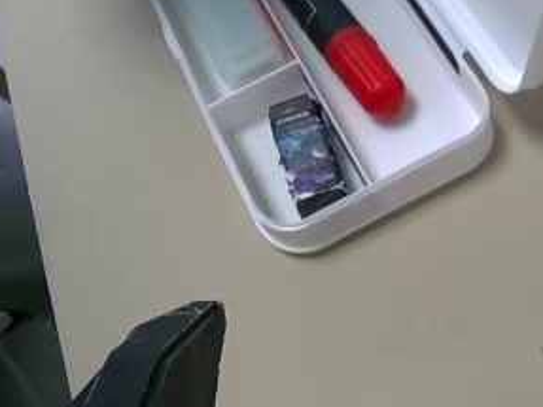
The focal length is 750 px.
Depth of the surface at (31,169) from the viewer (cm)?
About 30 cm.
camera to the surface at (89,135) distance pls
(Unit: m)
About 0.30 m.
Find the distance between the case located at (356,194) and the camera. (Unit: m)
About 0.23 m.
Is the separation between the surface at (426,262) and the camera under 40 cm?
Yes.
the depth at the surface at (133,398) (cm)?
About 9 cm.
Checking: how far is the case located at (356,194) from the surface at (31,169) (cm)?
About 13 cm.
